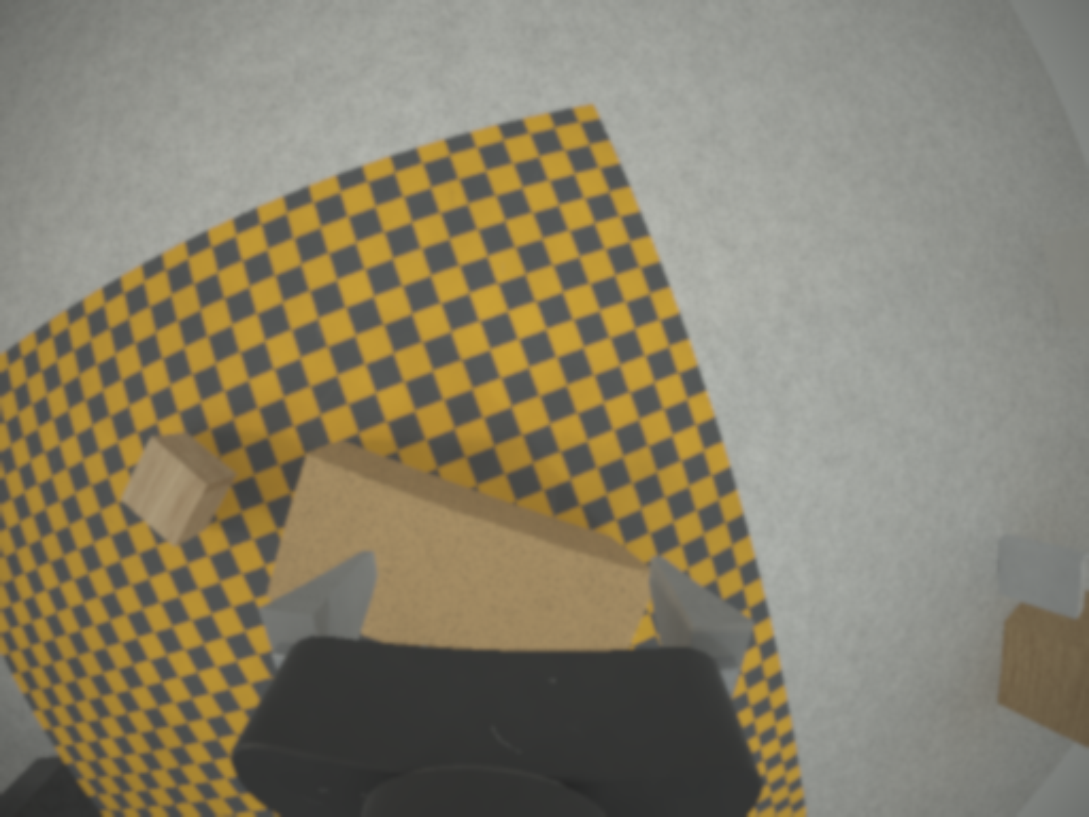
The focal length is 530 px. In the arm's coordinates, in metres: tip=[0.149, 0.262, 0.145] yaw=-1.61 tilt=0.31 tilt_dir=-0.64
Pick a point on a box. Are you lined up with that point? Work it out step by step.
Box: at (458, 560)
Spot straight below the gripper: (478, 487)
Error right in the picture ≈ -0.015 m
Error up in the picture ≈ -0.023 m
Picture right, in the arm's axes = (cos(yaw), sin(yaw)) = (cos(-1.61), sin(-1.61)) = (-0.039, -0.999)
Picture up, in the arm's axes = (-sin(yaw), cos(yaw)) = (0.999, -0.039)
Move = error right * picture right + error up * picture up = -0.015 * (-0.039, -0.999) + (-0.023) * (0.999, -0.039) = (-0.022, 0.016) m
Goal = tip + move = (0.149, 0.262) + (-0.022, 0.016) = (0.127, 0.278) m
Distance to move = sqrt((-0.022)^2 + 0.016^2) = 0.027 m
Lined up (within 0.02 m)? 0.027 >= 0.02, so no
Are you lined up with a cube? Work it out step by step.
Cube: at (177, 486)
Spot straight below the gripper: (478, 487)
Error right in the picture ≈ -0.185 m
Error up in the picture ≈ 0.004 m
Picture right, in the arm's axes = (cos(yaw), sin(yaw)) = (cos(-1.61), sin(-1.61)) = (-0.039, -0.999)
Picture up, in the arm's axes = (-sin(yaw), cos(yaw)) = (0.999, -0.039)
Move = error right * picture right + error up * picture up = -0.185 * (-0.039, -0.999) + 0.004 * (0.999, -0.039) = (0.011, 0.185) m
Goal = tip + move = (0.149, 0.262) + (0.011, 0.185) = (0.160, 0.447) m
Distance to move = sqrt(0.011^2 + 0.185^2) = 0.185 m
Lined up (within 0.02 m)? 0.185 >= 0.02, so no
